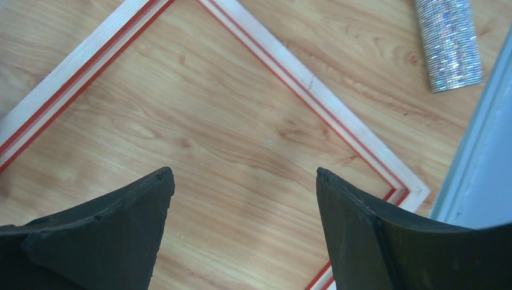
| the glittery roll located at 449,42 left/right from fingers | right: 19.2 centimetres |
